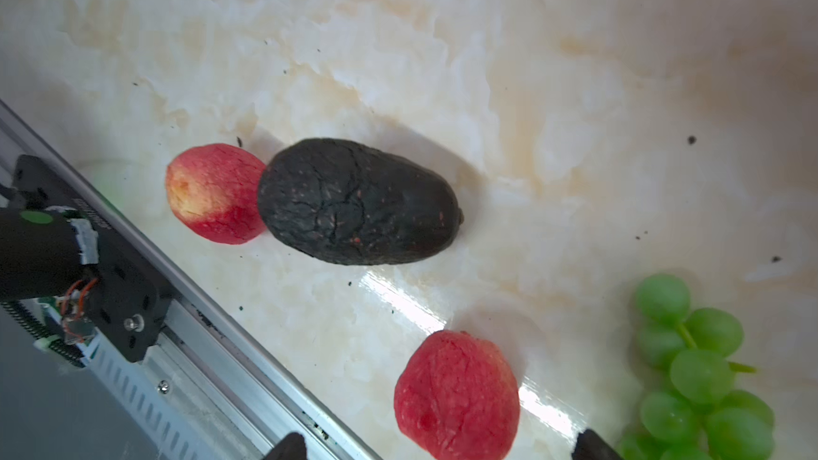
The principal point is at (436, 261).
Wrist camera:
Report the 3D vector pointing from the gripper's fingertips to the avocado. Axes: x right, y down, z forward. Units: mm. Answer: -34, -75, 35
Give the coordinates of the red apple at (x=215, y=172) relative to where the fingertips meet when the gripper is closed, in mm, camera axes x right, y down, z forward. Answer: -114, -97, 71
